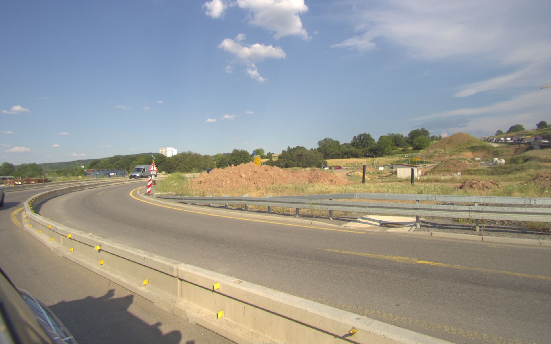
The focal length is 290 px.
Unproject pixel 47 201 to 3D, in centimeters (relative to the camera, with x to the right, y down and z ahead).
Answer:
(-1451, 190, 1860)

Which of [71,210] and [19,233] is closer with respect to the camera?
[19,233]

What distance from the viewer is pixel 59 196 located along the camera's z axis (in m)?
22.1

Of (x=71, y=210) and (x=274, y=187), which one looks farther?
(x=274, y=187)

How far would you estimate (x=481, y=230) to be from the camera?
280 inches

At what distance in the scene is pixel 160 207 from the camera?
558 inches

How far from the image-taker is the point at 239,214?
10.9m

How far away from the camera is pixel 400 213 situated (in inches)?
309

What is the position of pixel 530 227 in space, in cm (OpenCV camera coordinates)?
(703, 149, 777)

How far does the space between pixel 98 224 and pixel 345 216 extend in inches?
329

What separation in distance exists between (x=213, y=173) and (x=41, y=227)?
1213 inches

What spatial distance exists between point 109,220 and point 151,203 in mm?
7127

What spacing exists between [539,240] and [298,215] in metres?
6.80

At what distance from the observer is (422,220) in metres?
8.86

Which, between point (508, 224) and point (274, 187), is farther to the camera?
point (274, 187)

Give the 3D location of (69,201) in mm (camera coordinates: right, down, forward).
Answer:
(-12811, 1894, 18216)

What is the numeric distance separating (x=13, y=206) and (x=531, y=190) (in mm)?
27020

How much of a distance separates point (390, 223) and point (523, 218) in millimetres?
3399

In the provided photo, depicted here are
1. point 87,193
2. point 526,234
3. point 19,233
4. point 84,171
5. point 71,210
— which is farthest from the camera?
point 84,171

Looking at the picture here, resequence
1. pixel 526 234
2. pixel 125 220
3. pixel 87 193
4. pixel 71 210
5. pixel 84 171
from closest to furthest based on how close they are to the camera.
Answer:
pixel 526 234, pixel 125 220, pixel 71 210, pixel 87 193, pixel 84 171

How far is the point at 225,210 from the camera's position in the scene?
12.1 metres

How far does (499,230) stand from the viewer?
23.8 ft

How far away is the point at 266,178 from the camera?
33.4 metres
